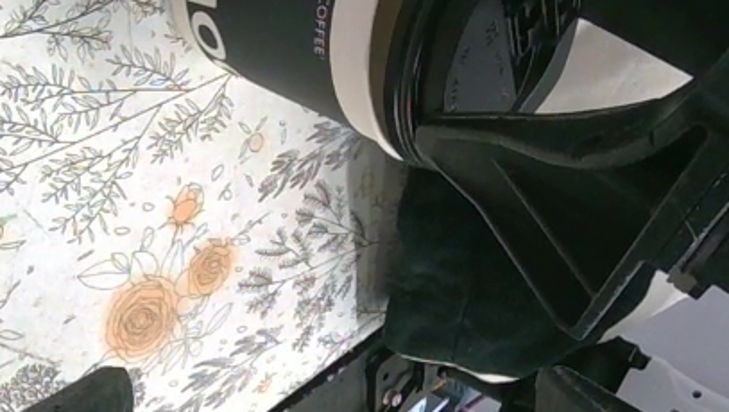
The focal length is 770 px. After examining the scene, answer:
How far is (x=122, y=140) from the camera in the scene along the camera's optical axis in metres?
0.31

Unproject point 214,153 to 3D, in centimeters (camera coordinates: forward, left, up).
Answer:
(35.3, 6.9, 2.3)

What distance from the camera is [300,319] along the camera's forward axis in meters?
0.44

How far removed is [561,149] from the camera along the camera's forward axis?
0.619 feet

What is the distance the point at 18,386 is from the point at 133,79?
132 mm

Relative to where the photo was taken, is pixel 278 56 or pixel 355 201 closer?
pixel 278 56

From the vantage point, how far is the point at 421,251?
430mm

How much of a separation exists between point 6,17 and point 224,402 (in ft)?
0.76

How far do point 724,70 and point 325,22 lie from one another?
137 millimetres

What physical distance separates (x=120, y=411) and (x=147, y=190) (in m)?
0.20

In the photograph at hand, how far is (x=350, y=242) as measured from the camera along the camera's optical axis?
1.505 ft

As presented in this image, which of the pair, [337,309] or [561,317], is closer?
[561,317]

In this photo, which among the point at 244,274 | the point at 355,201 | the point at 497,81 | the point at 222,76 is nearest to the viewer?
the point at 497,81

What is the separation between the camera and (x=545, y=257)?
0.22 metres

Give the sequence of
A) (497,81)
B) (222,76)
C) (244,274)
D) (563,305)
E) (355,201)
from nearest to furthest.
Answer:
(563,305)
(497,81)
(222,76)
(244,274)
(355,201)

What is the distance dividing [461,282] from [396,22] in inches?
8.98

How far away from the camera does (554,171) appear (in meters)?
0.21

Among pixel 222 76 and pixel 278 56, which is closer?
pixel 278 56

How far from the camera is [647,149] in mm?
157

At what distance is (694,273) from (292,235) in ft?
0.80

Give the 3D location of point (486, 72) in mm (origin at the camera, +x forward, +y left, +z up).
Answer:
(252, -39, 42)

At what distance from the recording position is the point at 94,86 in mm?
294

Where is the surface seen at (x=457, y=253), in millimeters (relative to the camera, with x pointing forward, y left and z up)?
(427, -51, -27)
